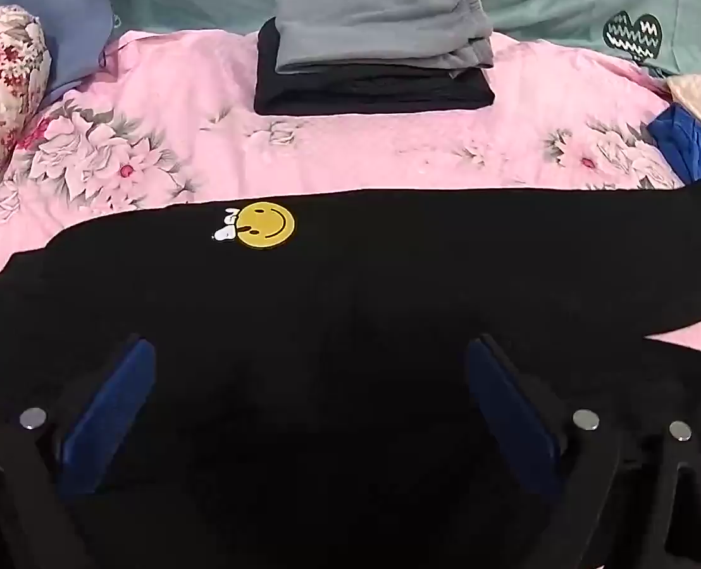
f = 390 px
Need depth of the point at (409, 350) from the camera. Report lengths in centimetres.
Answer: 20.8 cm
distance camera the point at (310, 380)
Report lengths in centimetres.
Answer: 19.4 cm
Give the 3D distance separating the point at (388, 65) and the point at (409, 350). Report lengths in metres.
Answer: 0.276 m
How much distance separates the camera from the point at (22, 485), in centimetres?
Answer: 4.3 cm
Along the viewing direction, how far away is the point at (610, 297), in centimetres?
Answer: 23.5 cm
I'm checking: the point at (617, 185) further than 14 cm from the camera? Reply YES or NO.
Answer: YES
